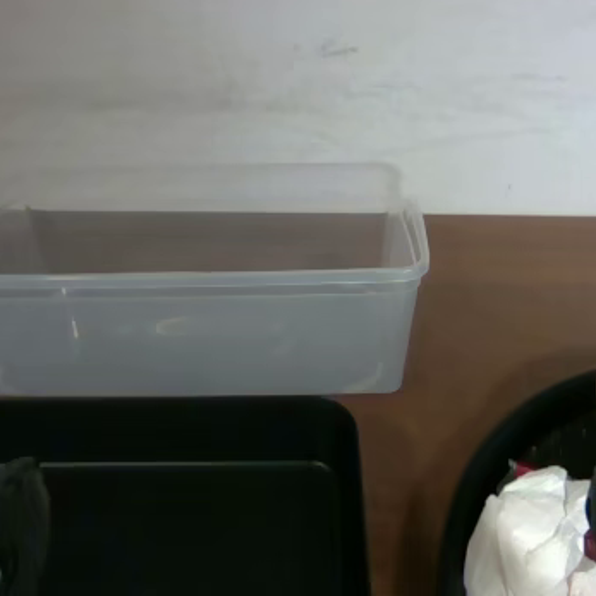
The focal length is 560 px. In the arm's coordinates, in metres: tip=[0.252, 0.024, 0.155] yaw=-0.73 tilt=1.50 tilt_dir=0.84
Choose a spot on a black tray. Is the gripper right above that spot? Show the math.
Black tray: pixel (205, 485)
Where the gripper would land: below the picture
Error right in the picture: about -0.064 m
Error up in the picture: about 0.140 m
Picture right, in the arm's axes = (cos(yaw), sin(yaw)) = (cos(-0.73), sin(-0.73)) = (0.745, -0.667)
Picture up, in the arm's axes = (-sin(yaw), cos(yaw)) = (0.667, 0.745)
Move = error right * picture right + error up * picture up = -0.064 * (0.745, -0.667) + 0.140 * (0.667, 0.745) = (0.046, 0.147) m
New position = tip + move = (0.252, 0.024) + (0.046, 0.147) = (0.298, 0.171) m
Length of the move = sqrt(0.046^2 + 0.147^2) = 0.154 m
Lined up (within 0.02 m)? 0.154 >= 0.02, so no
